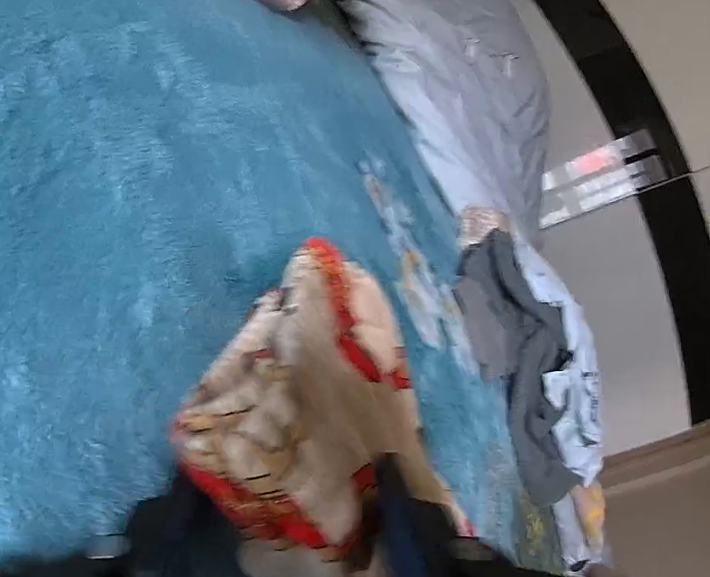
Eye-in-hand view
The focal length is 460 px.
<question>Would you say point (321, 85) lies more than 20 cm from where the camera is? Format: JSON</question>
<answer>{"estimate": true}</answer>
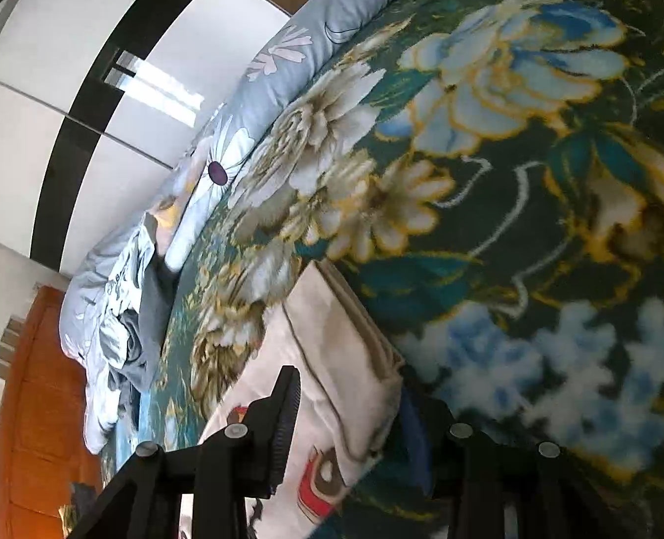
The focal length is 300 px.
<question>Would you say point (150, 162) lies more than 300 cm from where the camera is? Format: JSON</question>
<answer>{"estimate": false}</answer>
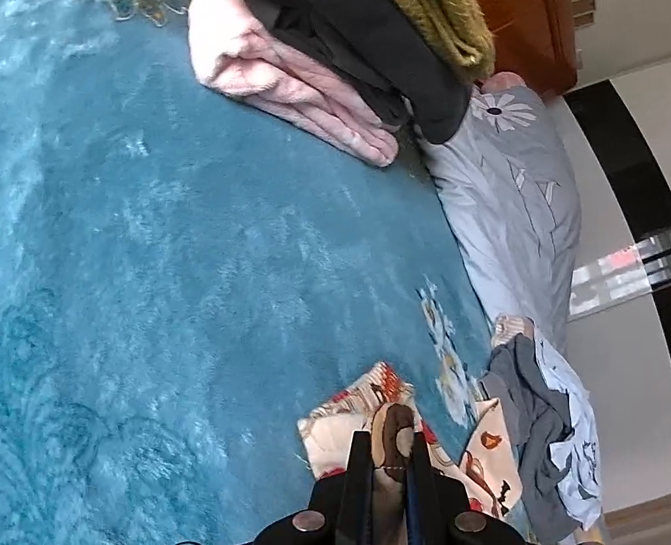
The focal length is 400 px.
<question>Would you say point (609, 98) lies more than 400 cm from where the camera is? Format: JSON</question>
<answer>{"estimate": false}</answer>
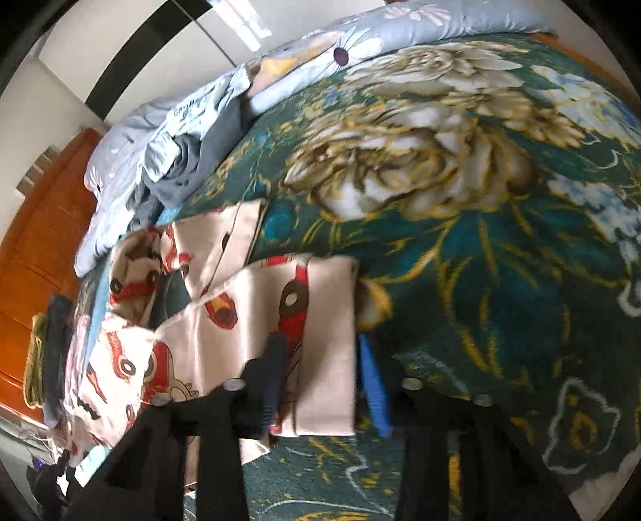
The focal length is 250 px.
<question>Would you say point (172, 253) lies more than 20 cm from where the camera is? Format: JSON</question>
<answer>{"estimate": true}</answer>
